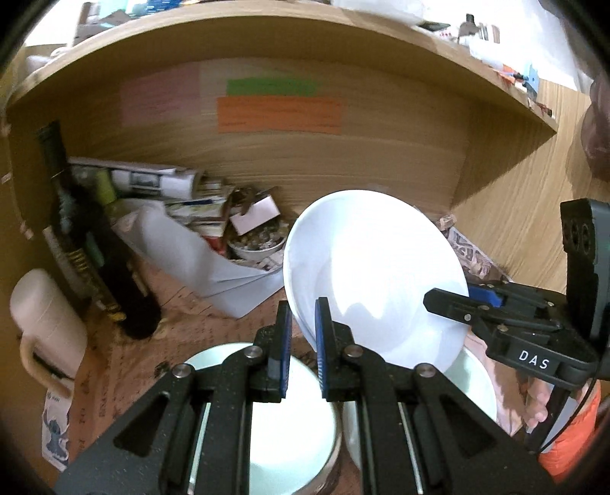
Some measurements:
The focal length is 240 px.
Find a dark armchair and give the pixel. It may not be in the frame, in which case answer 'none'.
none
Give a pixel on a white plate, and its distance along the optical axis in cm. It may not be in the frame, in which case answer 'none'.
x=376, y=274, 17.8cm
